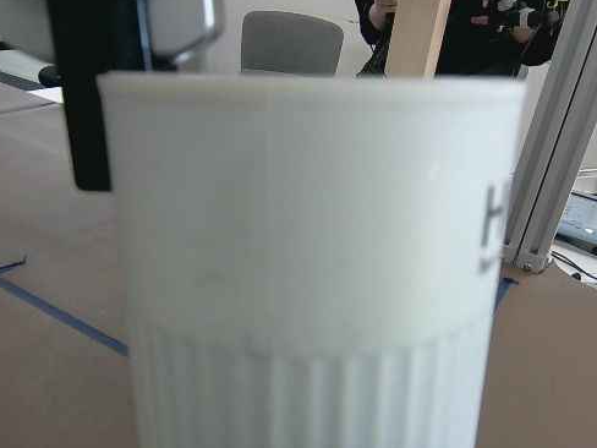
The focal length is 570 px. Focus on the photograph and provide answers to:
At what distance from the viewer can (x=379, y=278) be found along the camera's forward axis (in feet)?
0.38

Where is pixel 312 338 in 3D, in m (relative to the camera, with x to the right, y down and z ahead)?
(0.003, 0.023, 0.114)

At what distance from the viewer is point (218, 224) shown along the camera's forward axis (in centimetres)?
10.9

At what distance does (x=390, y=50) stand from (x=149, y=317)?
4.096ft

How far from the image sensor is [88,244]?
590 millimetres

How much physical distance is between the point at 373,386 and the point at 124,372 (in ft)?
1.14

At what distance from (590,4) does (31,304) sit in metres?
0.57

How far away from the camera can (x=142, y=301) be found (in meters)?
0.12

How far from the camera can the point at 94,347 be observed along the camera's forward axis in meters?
0.45

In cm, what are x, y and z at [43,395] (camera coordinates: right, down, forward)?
(-17.7, 12.0, 39.4)

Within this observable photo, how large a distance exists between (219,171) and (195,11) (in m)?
0.05

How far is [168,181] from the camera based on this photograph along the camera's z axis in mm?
109

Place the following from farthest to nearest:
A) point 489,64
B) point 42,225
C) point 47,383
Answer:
point 489,64 > point 42,225 > point 47,383

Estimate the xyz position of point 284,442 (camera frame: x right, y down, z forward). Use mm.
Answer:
(-3, 47, 121)

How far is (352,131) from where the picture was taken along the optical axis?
10.2cm

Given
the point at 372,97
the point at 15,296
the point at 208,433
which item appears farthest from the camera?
the point at 15,296

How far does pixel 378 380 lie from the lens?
121 mm

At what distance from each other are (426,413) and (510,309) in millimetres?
479

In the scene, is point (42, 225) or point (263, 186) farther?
point (42, 225)

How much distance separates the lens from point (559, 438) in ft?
1.36

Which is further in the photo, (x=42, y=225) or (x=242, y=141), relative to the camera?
(x=42, y=225)

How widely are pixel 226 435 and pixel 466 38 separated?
5.078 ft
